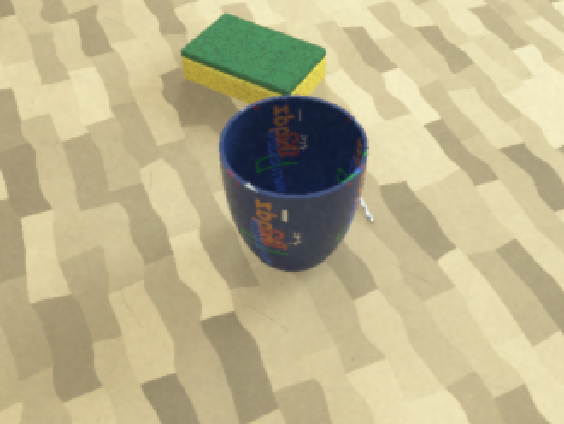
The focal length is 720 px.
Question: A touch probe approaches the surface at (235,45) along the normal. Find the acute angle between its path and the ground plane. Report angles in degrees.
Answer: 90

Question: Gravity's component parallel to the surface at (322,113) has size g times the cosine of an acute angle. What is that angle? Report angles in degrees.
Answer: 1

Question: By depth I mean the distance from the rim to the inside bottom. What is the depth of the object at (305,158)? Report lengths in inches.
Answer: 2.9

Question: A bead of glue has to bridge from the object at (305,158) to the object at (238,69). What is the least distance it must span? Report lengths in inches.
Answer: 2.7

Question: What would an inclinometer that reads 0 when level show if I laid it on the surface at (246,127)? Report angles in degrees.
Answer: 89

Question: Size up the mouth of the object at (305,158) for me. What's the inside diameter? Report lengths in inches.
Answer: 2.9

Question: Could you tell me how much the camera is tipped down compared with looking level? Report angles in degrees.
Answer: 49

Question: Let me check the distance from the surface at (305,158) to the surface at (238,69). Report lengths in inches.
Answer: 4.2

